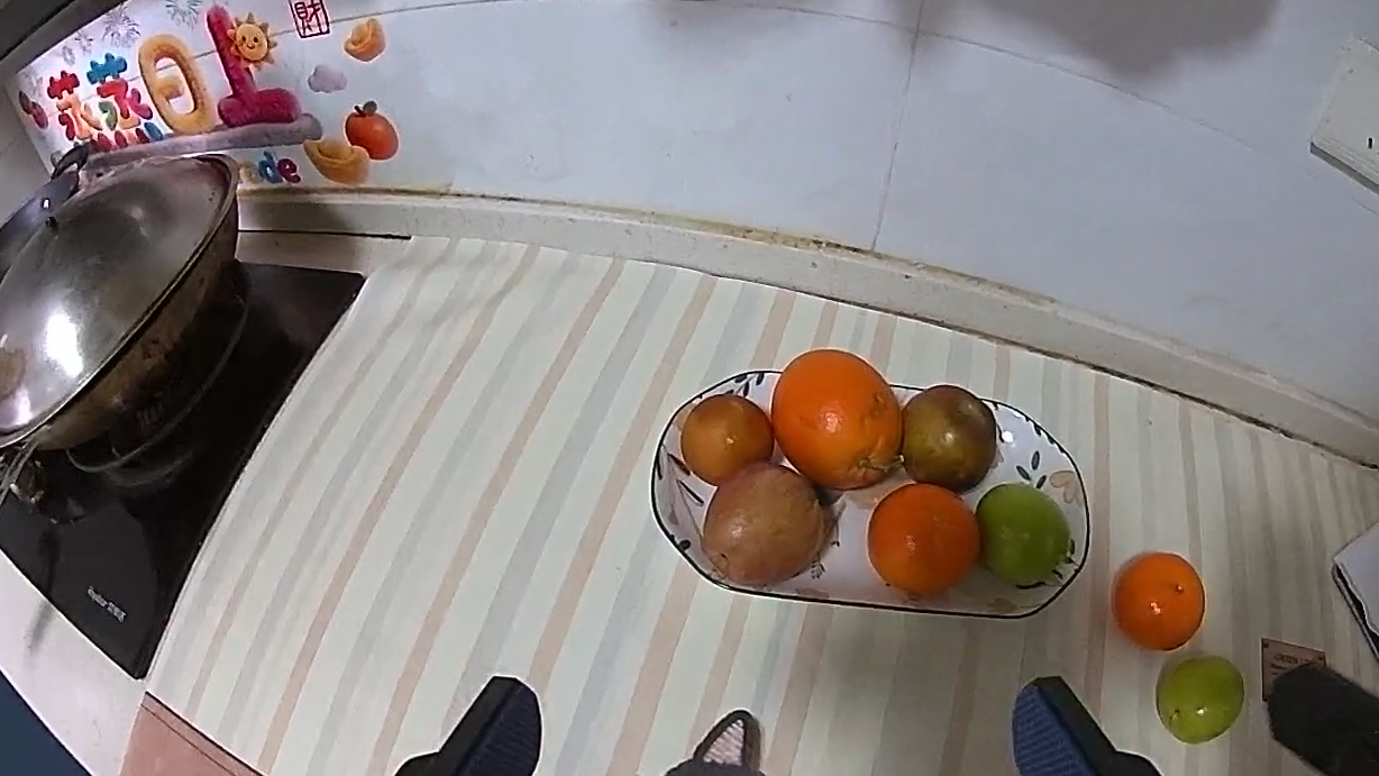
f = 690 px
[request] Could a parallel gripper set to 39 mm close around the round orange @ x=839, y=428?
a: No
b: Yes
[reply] a
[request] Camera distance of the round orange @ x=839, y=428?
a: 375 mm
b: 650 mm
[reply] a
